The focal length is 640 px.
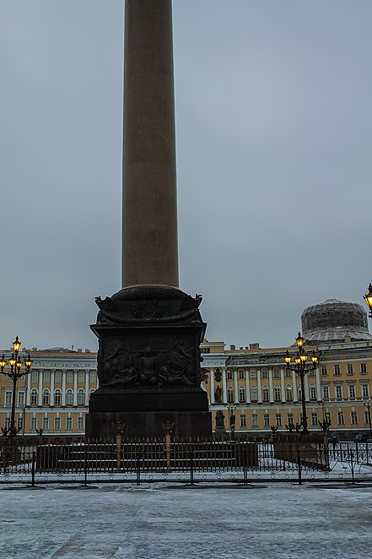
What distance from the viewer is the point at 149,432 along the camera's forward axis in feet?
75.9

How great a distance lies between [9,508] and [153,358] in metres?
11.8

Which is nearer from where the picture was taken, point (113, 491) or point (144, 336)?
point (113, 491)

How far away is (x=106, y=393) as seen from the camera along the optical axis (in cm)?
2367

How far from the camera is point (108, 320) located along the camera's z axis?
24.5 m

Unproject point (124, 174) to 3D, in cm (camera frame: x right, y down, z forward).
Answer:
(-262, -440, 2681)

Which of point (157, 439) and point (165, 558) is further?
point (157, 439)

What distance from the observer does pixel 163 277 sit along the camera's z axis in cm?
2563

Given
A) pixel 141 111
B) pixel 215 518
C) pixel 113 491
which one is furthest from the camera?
pixel 141 111

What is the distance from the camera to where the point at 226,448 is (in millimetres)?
23263

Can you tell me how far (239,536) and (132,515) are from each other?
2953mm

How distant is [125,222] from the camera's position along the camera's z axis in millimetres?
26369

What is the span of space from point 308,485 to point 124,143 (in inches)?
630

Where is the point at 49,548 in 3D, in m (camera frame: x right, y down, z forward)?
(-1.75, 3.45, 7.99)

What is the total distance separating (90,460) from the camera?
22348 millimetres

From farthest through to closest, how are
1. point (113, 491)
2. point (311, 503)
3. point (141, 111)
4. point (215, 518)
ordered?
point (141, 111), point (113, 491), point (311, 503), point (215, 518)

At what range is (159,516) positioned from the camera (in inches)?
442

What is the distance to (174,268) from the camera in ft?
85.3

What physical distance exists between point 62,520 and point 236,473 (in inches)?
473

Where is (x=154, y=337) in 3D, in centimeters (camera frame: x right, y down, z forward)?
(-122, 223, 2434)

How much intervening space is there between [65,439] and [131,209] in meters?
13.4

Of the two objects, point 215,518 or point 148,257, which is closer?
point 215,518

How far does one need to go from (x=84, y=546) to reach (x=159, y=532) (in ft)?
5.01
